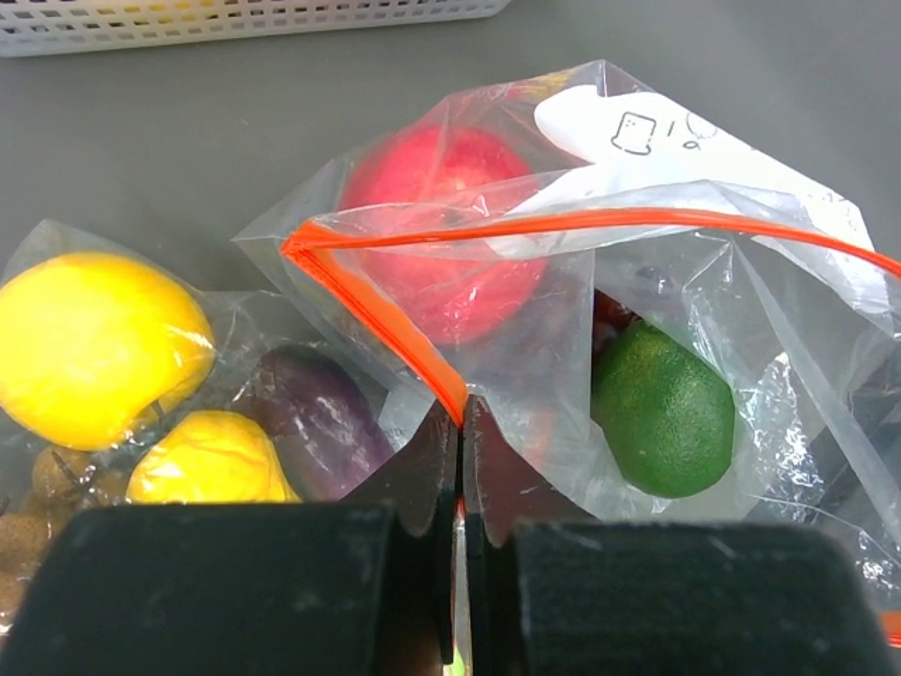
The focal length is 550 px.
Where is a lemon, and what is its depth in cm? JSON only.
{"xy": [104, 338], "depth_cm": 20.0}
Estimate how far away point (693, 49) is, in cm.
35.8
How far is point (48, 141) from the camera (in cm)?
26.9
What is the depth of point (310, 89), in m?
0.301
